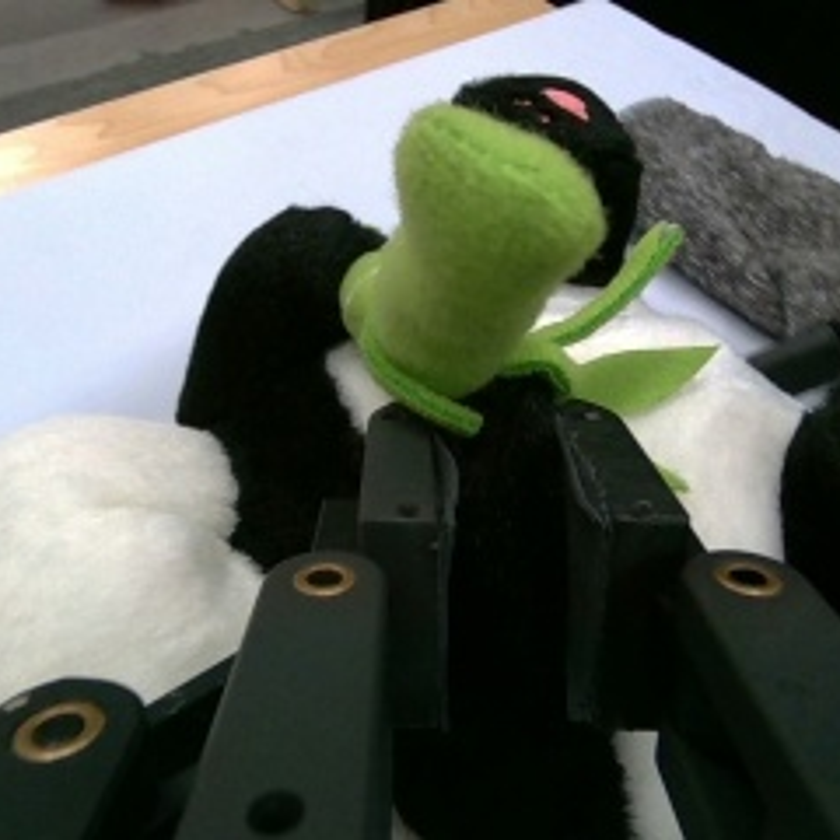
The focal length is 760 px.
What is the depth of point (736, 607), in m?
0.067
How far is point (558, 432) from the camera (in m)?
0.098
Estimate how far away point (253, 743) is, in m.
0.053
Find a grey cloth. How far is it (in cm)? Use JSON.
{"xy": [792, 239], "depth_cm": 32.1}
